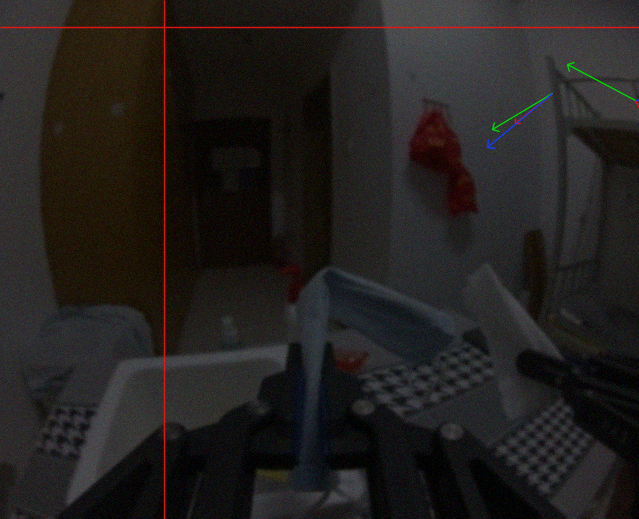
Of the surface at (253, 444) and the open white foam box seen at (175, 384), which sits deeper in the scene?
the open white foam box seen at (175, 384)
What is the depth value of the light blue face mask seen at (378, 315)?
0.14 m
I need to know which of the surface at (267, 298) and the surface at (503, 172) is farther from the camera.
the surface at (267, 298)
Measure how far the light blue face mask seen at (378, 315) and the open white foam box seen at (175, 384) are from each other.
0.21 m
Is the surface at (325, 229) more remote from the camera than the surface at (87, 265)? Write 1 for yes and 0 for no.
1
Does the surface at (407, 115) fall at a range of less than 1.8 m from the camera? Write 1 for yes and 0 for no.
1
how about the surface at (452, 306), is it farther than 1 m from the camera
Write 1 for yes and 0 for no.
1
